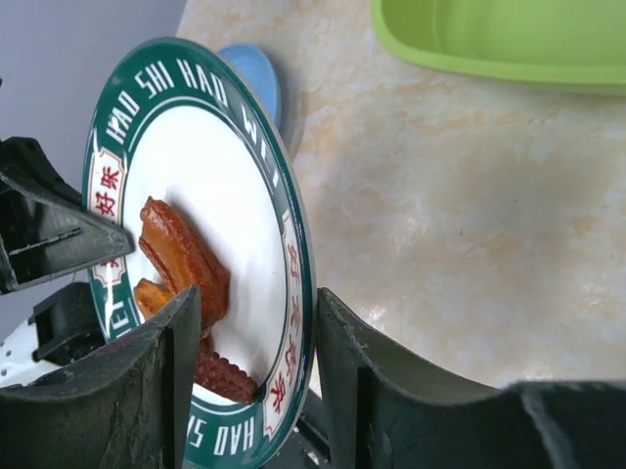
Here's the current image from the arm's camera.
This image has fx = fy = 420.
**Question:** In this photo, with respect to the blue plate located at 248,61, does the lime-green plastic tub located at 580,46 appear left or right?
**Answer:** right

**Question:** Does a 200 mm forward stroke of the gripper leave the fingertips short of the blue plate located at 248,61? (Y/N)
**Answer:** Y

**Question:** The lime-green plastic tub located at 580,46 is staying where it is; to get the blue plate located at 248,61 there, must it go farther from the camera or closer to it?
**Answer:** closer

